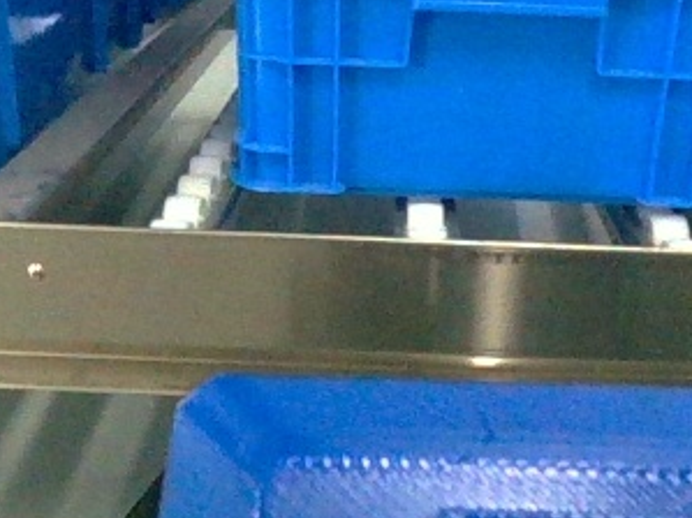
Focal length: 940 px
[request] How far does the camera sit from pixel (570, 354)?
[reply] 495 millimeters.
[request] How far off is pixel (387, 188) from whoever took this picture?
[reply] 562 millimeters.
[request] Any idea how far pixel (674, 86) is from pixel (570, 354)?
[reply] 165 millimeters.
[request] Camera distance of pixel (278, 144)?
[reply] 550 millimeters.
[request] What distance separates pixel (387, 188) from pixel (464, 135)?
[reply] 57 millimeters.
